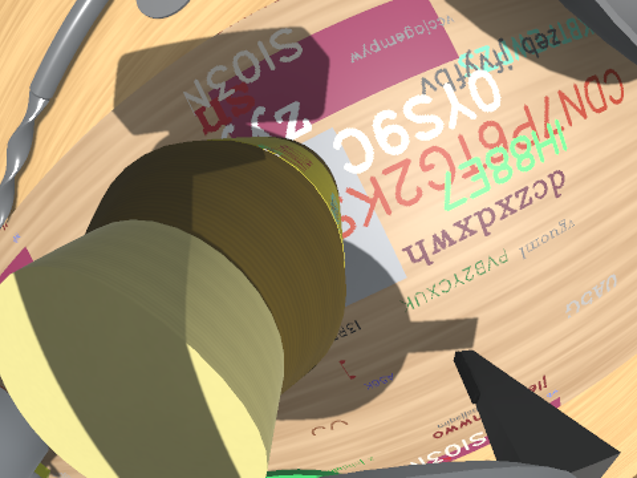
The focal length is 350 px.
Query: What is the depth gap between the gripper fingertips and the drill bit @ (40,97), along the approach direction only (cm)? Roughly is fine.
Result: 1
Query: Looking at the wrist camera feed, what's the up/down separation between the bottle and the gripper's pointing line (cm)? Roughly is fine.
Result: 7 up
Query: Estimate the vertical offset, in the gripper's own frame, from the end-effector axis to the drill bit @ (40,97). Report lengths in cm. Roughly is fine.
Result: 10 up
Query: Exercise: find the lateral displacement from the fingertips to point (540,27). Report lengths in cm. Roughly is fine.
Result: 7 right
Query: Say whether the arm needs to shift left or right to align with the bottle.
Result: left
